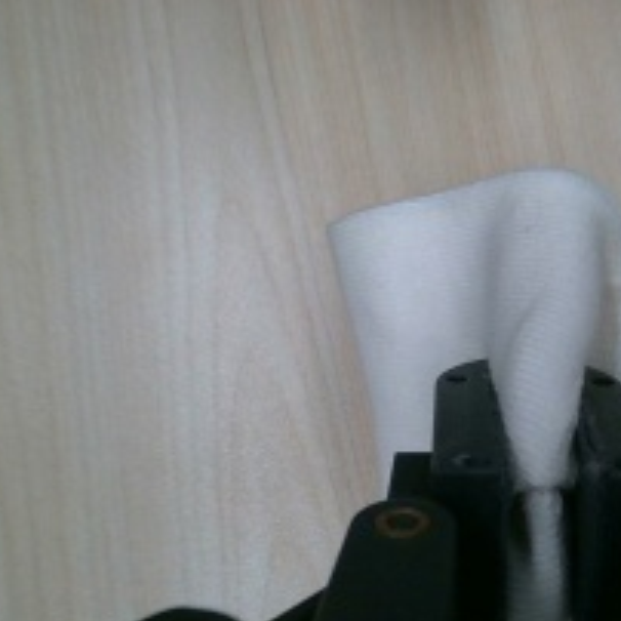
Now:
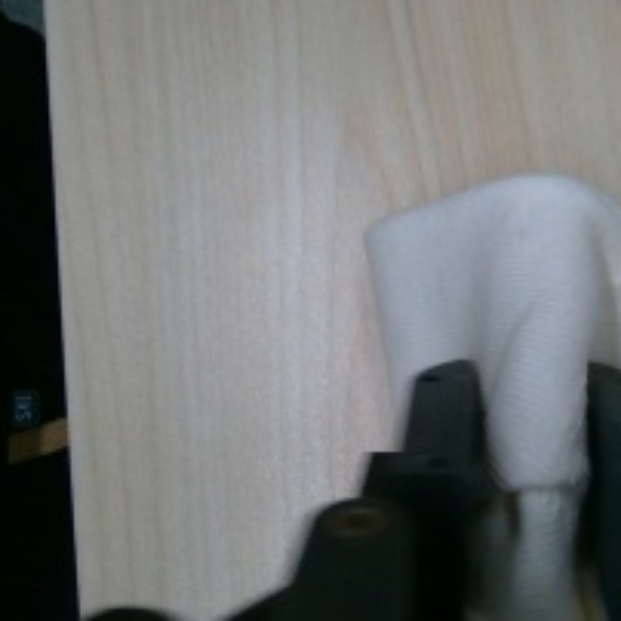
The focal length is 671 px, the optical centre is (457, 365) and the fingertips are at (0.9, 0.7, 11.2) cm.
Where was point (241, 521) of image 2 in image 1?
[141, 544]
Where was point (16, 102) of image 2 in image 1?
out of view
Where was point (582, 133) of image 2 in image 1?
[421, 165]
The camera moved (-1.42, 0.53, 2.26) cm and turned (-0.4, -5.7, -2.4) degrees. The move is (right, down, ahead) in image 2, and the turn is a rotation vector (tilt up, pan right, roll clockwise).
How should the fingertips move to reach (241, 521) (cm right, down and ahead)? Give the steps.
In image 1: (141, 544)
Lens distortion: small
With the camera's turn undone = (141, 544) rotated by (0.4, 5.7, 2.4) degrees = (213, 520)
Shift in x = 213 − 241 = -28 px
Pixels from centre = 213 − 457 = -244 px
Depth = (focal length × move right − pixels from centre × move ahead) ÷ shift = (671 × (-1.42) − (-244) × 2.26) ÷ (-28) = (-952.82 − (-551.44)) ÷ (-28) = -401.38 ÷ (-28) = 14.3 cm
Right of the camera = (x − centre x) × depth ÷ focal length = (241 − 457) × 14.3 ÷ 671 = -4.6 cm
Down from the camera = (y − centre y) × depth ÷ focal length = (521 − 365) × 14.3 ÷ 671 = 3.3 cm
From the fingertips = (right, down, depth) − fingertips = (-4.6, 3.3, 14.3) − (0.9, 0.7, 11.2) = (-5.5, 2.6, 3.1) cm
Between the fingers? no
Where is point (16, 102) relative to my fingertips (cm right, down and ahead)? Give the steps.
In image 1: out of view, so can't triangulate
Estimated depth ≈ 26.6 cm
Right of the camera ≈ -17.7 cm
Down from the camera ≈ -10.5 cm
From the fingertips = (right, down, depth) − fingertips = (-17.7, -10.5, 26.6) − (0.9, 0.7, 11.2) = (-18.6, -11.2, 15.4) cm
Between the fingers? no
